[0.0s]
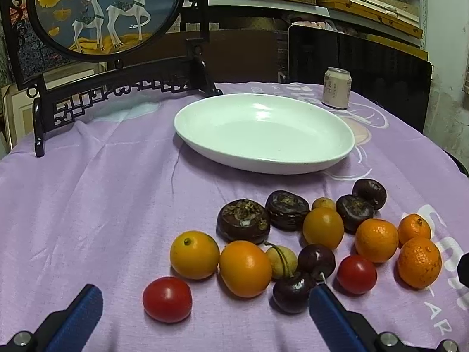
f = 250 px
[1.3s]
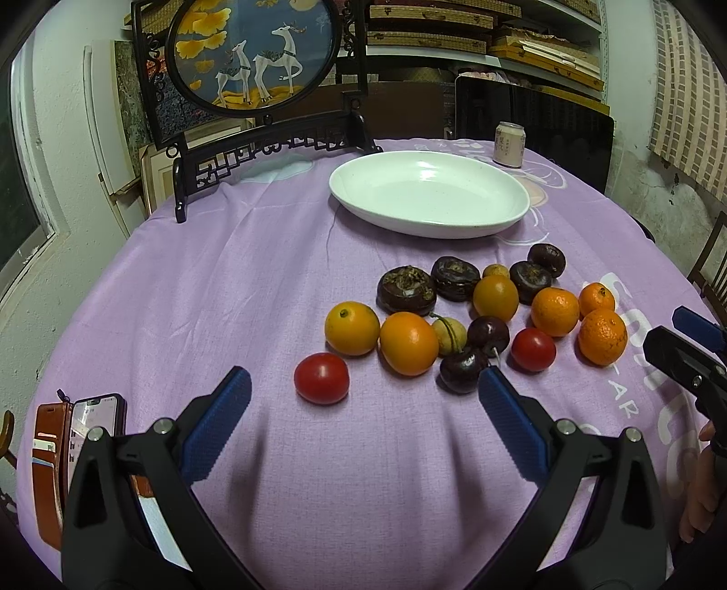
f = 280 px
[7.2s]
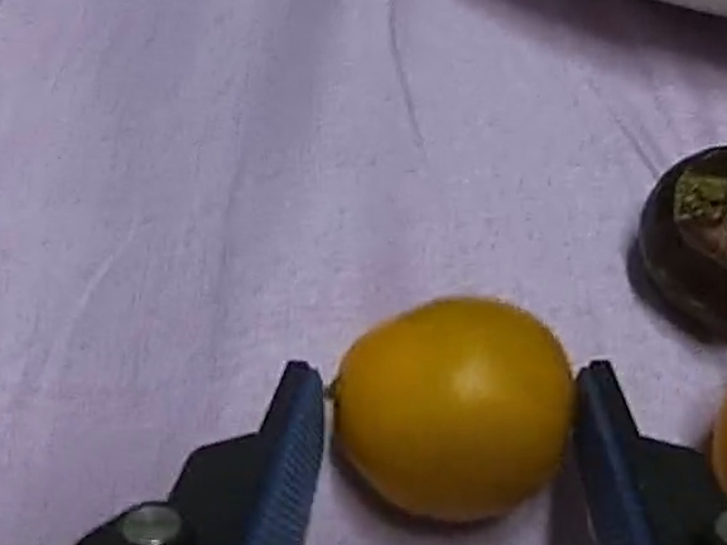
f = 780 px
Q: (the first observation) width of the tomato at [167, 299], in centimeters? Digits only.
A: 3.2
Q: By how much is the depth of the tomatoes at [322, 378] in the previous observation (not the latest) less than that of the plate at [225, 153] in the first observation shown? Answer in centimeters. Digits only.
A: 10.9
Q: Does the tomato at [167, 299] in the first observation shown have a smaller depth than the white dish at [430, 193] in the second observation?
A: yes
